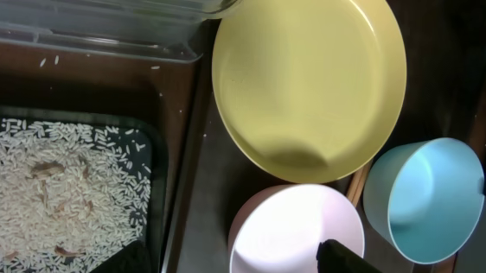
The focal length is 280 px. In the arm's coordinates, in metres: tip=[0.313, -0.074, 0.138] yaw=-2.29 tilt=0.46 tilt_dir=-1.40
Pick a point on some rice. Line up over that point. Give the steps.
Rice: at (42, 210)
Spot straight below the gripper: (177, 179)
Error right in the image ≈ -0.098 m
Error up in the image ≈ -0.018 m
Image right, in the arm's axes = (cos(yaw), sin(yaw)) = (cos(-2.29), sin(-2.29)) = (-0.659, -0.752)
Image up, in the arm's axes = (-sin(yaw), cos(yaw)) = (0.752, -0.659)
Move = error right × image right + error up × image up = -0.098 × (-0.659, -0.752) + (-0.018) × (0.752, -0.659) = (0.051, 0.086) m
Goal = tip + move = (0.313, -0.074) + (0.051, 0.086) = (0.364, 0.012) m
Distance to move = √(0.051² + 0.086²) = 0.100 m
Lined up to begin with (within 0.02 m)? 0.100 ≥ 0.02, so no
